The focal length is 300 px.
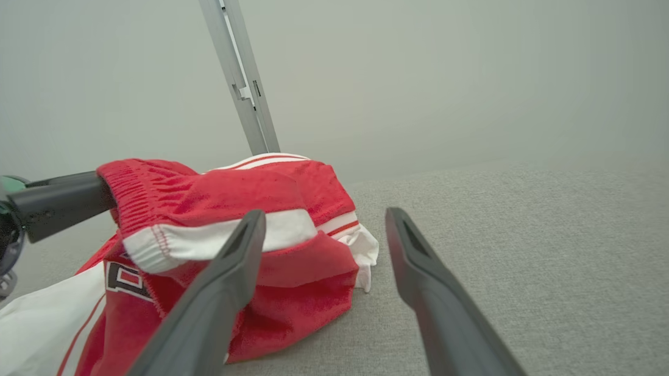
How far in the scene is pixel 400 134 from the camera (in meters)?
0.712

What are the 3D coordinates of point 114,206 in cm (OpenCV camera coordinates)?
(-12.5, 1.1, 16.1)

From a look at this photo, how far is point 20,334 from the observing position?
220mm

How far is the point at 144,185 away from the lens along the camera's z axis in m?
0.149

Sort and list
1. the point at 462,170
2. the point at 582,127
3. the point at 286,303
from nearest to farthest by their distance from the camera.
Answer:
the point at 286,303, the point at 462,170, the point at 582,127

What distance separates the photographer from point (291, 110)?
2.280ft

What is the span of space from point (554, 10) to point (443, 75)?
0.738 feet

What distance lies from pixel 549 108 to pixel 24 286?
974 millimetres

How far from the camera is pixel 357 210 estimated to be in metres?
0.370

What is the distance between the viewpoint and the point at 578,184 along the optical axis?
349mm

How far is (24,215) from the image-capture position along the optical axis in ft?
0.417

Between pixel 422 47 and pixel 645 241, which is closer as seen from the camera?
pixel 645 241

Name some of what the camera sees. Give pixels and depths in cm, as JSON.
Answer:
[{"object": "garment", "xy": [216, 195], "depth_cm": 15.4}]

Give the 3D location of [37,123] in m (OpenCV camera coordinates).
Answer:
(-0.792, -0.175, 0.726)

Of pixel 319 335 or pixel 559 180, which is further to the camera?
pixel 559 180

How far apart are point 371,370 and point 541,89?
27.41 inches

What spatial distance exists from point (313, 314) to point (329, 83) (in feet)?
1.808

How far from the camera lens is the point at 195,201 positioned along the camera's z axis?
0.487ft
